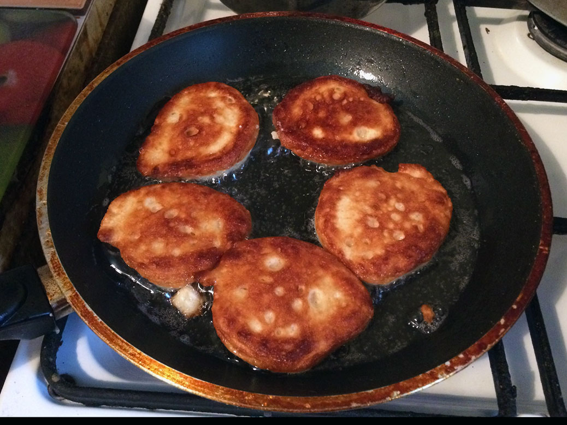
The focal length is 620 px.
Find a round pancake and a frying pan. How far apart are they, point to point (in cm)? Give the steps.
Round pancake: pixel (284, 303), depth ≈ 29.1 cm
Frying pan: pixel (287, 207), depth ≈ 33.3 cm
Gap in the image plane ≈ 4.6 cm
Depth gap = 33.3 - 29.1 = 4.2 cm
Total distance = √(gap in the image plane² + depth gap²) = √(4.6² + 4.2²) = 6.2 cm
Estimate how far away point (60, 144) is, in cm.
31.2
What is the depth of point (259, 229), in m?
0.33
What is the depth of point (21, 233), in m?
0.33
